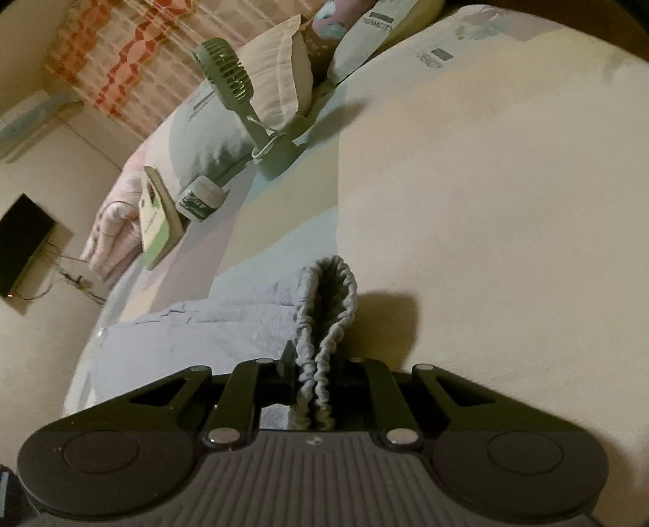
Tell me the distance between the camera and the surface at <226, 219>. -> about 15.4 inches
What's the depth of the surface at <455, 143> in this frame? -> about 6.2 inches
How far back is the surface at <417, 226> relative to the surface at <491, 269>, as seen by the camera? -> about 1.6 inches
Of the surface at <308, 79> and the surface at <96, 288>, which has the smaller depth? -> the surface at <308, 79>
